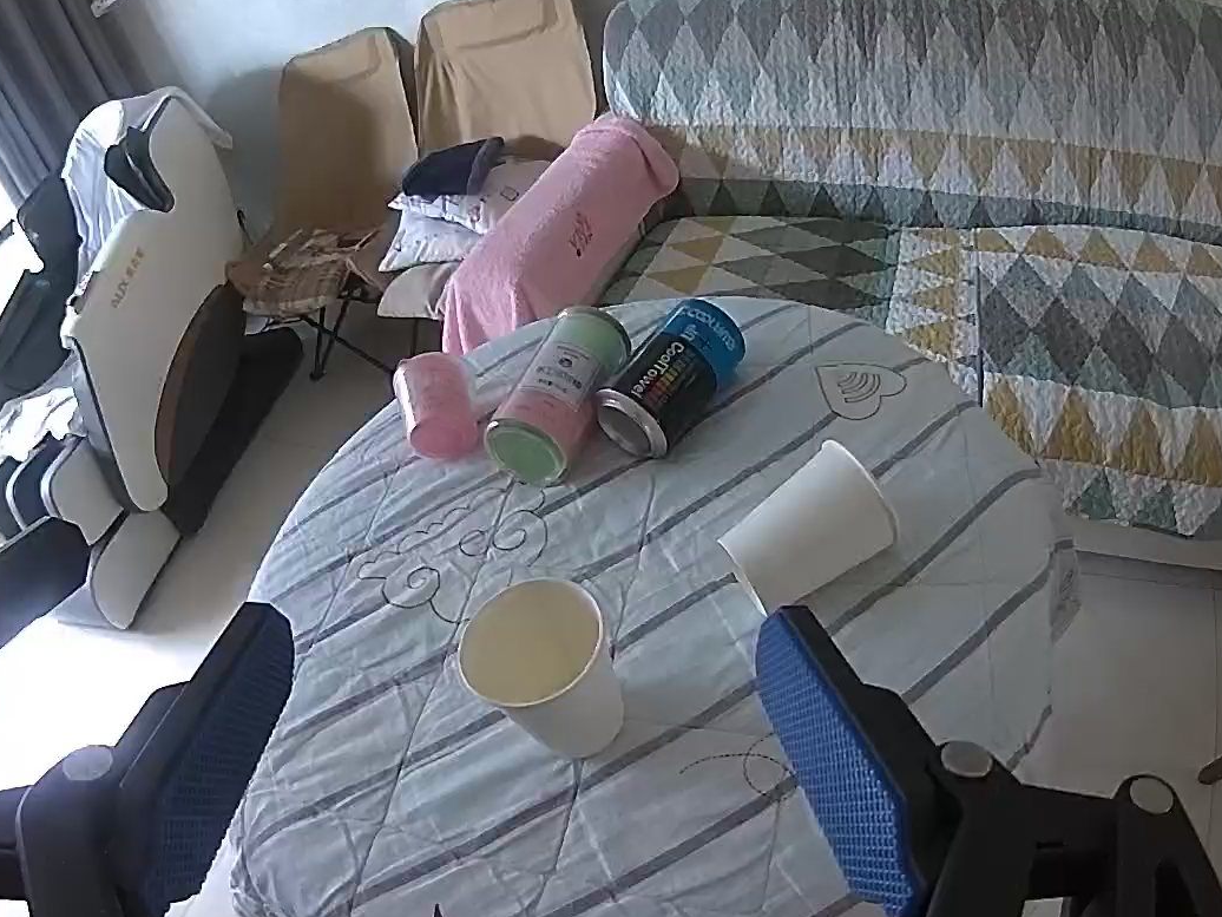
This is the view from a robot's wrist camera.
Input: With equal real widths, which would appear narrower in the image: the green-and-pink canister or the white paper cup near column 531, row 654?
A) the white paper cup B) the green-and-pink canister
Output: B
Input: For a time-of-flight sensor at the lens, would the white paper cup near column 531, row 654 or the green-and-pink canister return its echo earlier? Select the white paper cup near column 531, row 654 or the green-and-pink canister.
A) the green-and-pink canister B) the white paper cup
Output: B
